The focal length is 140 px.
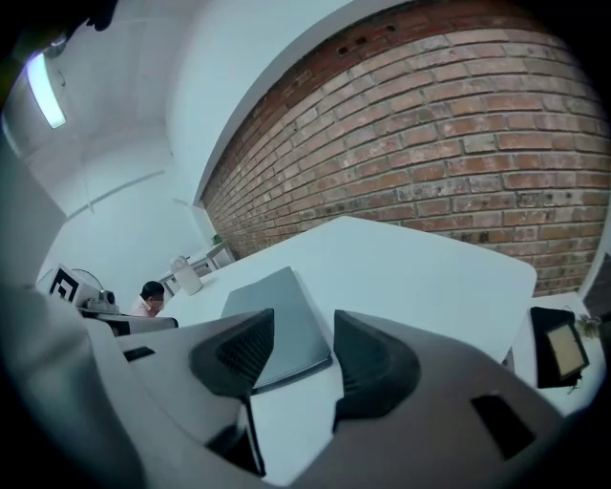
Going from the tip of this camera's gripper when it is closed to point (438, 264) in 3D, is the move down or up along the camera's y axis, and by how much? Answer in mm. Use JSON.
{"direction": "up", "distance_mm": 20}

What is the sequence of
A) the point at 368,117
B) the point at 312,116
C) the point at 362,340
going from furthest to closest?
the point at 312,116
the point at 368,117
the point at 362,340

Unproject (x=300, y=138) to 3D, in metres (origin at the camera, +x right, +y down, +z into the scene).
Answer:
(-0.023, -0.455, 0.557)

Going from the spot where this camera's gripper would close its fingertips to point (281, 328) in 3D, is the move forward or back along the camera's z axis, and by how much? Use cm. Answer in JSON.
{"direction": "forward", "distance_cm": 5.5}

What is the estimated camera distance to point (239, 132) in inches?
29.81

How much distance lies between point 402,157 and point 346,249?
1.215ft

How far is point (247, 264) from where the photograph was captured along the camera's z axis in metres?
0.480

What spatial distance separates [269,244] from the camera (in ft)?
3.646

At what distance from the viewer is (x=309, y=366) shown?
0.108 meters

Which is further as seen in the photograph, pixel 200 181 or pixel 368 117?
pixel 200 181

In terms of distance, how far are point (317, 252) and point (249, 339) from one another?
300 millimetres

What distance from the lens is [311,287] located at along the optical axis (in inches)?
9.18

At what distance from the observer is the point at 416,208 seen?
1.369 ft

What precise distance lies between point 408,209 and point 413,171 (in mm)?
131

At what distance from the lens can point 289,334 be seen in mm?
149

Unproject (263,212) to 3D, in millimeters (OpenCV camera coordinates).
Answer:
(-296, -200, 975)

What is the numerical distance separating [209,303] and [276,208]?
2.191 ft

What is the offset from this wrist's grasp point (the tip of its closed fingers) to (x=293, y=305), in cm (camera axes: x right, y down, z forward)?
(-1.0, 3.8, 8.8)

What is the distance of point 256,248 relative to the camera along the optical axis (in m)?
1.306

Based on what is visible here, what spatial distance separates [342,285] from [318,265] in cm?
9.0

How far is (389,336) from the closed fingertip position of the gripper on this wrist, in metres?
0.070

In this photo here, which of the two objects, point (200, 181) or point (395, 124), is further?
point (200, 181)

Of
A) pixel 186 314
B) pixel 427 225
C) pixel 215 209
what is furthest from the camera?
pixel 215 209

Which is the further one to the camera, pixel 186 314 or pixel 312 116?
pixel 312 116

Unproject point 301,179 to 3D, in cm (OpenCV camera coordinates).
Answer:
(-2.0, -29.8, 65.9)

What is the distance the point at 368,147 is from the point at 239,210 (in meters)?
1.115

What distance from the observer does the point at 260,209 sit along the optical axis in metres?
0.983
